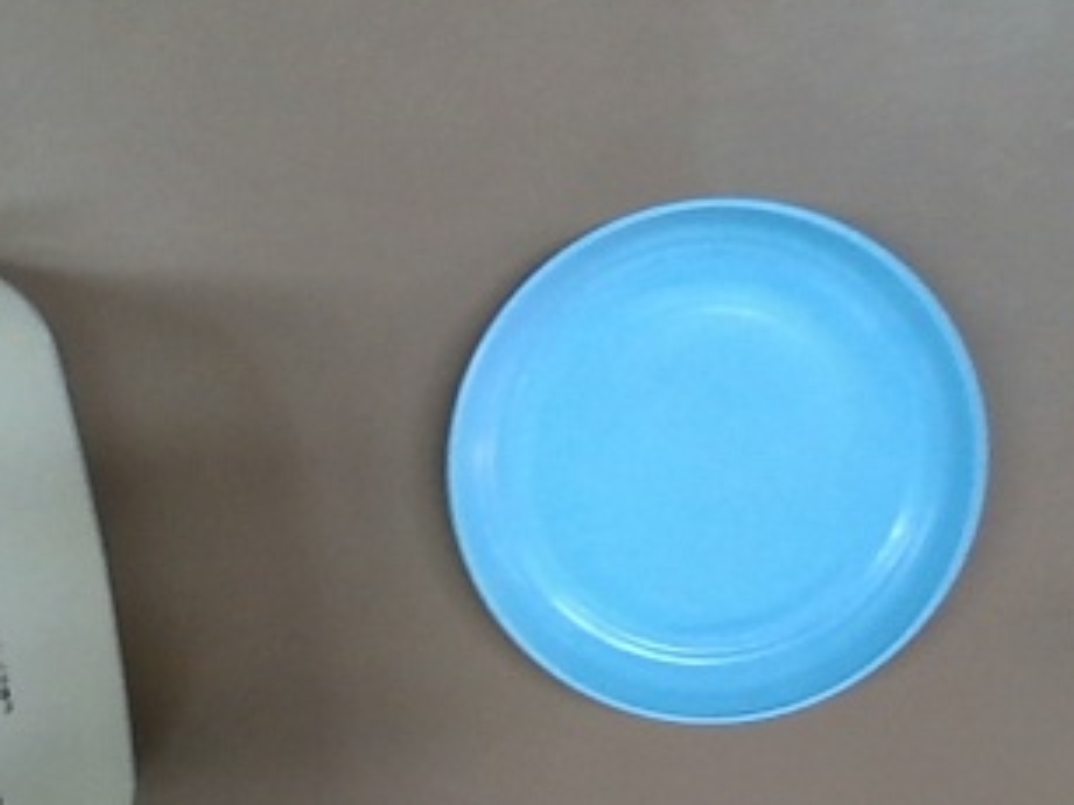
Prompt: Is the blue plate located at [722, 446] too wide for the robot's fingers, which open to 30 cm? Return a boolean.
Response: False

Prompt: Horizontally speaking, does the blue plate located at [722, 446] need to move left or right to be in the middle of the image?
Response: Left.

